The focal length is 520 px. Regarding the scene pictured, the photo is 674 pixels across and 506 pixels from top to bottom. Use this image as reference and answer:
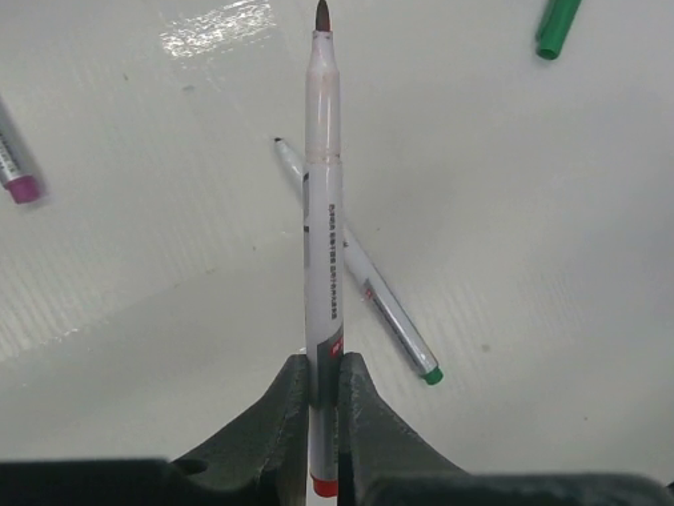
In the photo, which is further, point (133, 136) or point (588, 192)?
point (588, 192)

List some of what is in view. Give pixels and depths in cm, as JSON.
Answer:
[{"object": "red pen", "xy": [321, 193], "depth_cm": 13.0}, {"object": "uncapped green pen", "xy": [382, 313], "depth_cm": 22.9}, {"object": "green cap", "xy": [562, 12], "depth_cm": 24.4}]

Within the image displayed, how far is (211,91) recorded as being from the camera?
0.709 feet

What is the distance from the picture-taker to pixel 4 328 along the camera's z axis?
0.200 meters

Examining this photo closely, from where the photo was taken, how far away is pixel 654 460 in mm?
274

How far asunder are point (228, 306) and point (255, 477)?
0.155m

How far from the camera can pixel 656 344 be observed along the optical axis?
0.272 meters

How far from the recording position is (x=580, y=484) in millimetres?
33

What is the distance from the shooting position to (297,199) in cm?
22.5

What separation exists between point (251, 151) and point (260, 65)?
0.117ft

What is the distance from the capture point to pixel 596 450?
10.41 inches

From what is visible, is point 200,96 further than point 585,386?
No

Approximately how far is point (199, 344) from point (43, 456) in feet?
0.241

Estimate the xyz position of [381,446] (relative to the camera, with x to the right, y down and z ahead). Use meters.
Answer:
(0.007, 0.031, 0.082)

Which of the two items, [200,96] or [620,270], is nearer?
[200,96]

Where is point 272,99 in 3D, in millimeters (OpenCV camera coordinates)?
(-27, -64, 222)

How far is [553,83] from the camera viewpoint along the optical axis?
9.96 inches

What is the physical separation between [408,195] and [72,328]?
15.1cm
